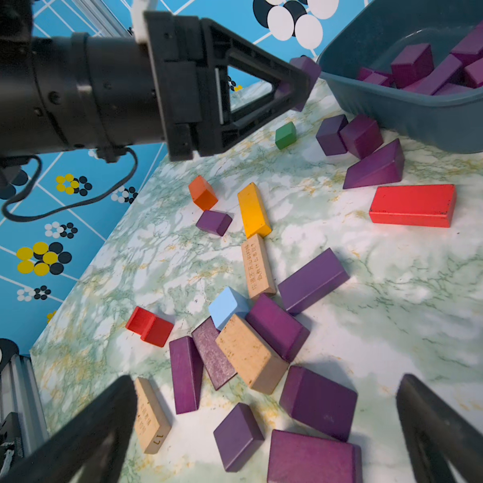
1. Where is the red block located at column 403, row 205 left-right relative to the gripper fingers, and how far?
a: left 12 cm
b: right 12 cm
b
2. Does the purple brick located at column 240, row 438 lie on the left-hand or right-hand side of the gripper?
a: left
b: right
a
3. left or right of the jaws: the yellow bar located at column 250, row 203
a: left
b: right
a
4. Project the fingertip-to-purple bar located at column 323, row 275 vector onto the approach axis: how long is it?
a: 13 cm
b: 26 cm
c: 7 cm
a
5. I'm the arm. In my wrist camera, how far is the red block located at column 403, row 205 above or below where I'm pointing? A rough figure will do.
Up 1 cm.
6. Say whether the purple bar located at column 323, row 275 is left of the gripper.
a: Yes
b: No
b
7. How far ahead of your fingertips is the red block located at column 403, row 205, counting only the way the gripper faces?
a: 29 cm
b: 15 cm
b
8. Looking down the gripper's axis, how far ahead of the tips is the purple brick located at column 240, row 438?
a: 11 cm
b: 5 cm
c: 2 cm
b
